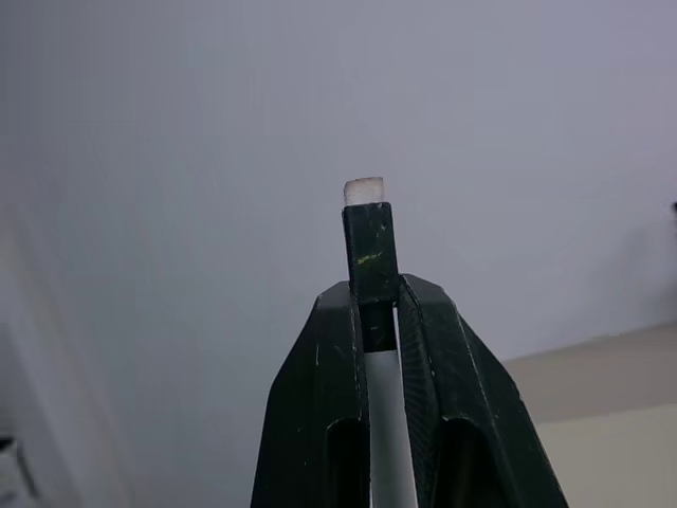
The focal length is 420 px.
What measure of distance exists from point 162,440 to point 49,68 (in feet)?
2.469

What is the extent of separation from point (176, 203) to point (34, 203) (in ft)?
0.917

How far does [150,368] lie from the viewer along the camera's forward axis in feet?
2.654

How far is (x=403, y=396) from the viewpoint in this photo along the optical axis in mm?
88

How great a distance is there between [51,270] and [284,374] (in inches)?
35.92

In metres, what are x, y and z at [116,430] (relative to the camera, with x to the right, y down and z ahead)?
(-0.456, 0.361, 0.852)

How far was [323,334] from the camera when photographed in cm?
7.5

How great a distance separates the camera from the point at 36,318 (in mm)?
792

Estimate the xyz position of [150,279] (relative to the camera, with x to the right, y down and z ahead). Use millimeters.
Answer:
(-352, 47, 783)

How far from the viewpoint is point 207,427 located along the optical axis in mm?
806

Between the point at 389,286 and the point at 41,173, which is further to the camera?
the point at 41,173

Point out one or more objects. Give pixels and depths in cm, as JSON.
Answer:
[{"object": "white marker", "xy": [364, 192], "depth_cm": 10.0}]

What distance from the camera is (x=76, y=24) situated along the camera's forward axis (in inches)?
30.08

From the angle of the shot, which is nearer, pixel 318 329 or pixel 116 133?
pixel 318 329

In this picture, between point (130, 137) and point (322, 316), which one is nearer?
point (322, 316)

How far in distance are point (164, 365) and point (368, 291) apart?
2.659 feet

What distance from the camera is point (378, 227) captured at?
98 mm

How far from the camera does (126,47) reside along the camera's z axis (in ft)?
2.500
